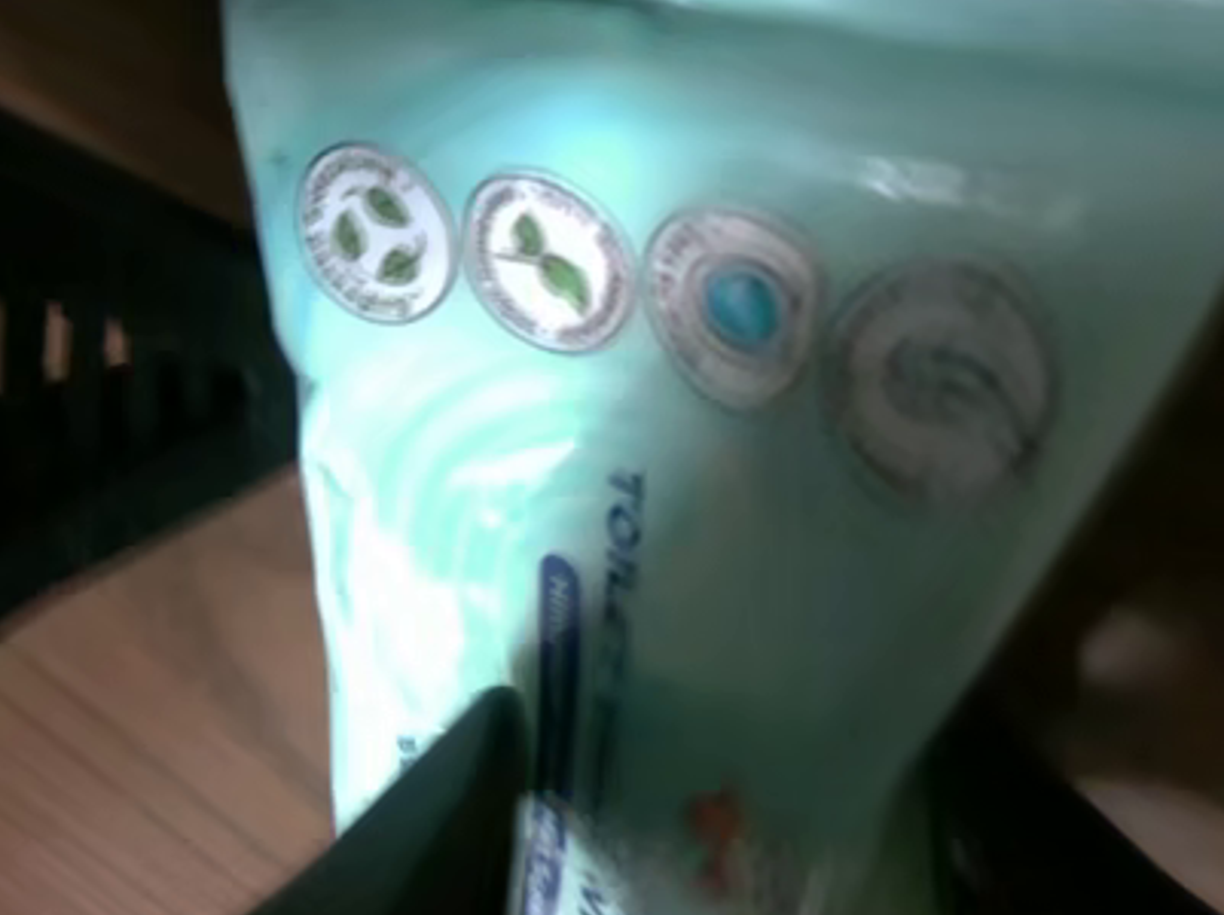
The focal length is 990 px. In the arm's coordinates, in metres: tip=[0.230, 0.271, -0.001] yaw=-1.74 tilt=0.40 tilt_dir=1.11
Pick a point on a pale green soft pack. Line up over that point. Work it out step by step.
Pale green soft pack: at (758, 260)
Where the gripper would land: (709, 771)
Offset right in the picture ≈ 0.006 m
Offset up in the picture ≈ 0.051 m
Picture right, in the arm's axes = (cos(yaw), sin(yaw)) = (cos(-1.74), sin(-1.74)) = (-0.168, -0.986)
Picture up, in the arm's axes = (-sin(yaw), cos(yaw)) = (0.986, -0.168)
Move = offset right * picture right + offset up * picture up = 0.006 * (-0.168, -0.986) + 0.051 * (0.986, -0.168) = (0.049, -0.014) m
Target = tip + move = (0.230, 0.271) + (0.049, -0.014) = (0.279, 0.257) m
Length of the move = sqrt(0.049^2 + (-0.014)^2) = 0.051 m
Lined up before moving (within 0.02 m)? 0.051 >= 0.02, so no
